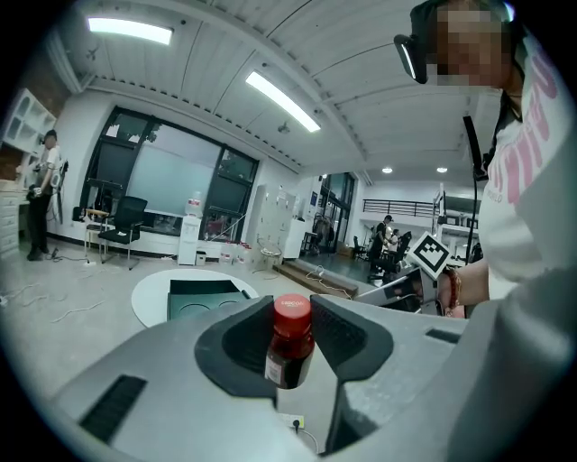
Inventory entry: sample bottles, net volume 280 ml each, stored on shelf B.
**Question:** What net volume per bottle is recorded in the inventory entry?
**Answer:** The recorded net volume is 280 ml per bottle.

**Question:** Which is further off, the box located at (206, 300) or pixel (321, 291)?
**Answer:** Pixel (321, 291).

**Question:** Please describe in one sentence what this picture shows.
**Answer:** A gripper holds a small dark bottle with a red cap in a bright indoor workspace, with a person in a white top close by on the right and other people in the background.

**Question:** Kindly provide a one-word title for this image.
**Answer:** Workshop

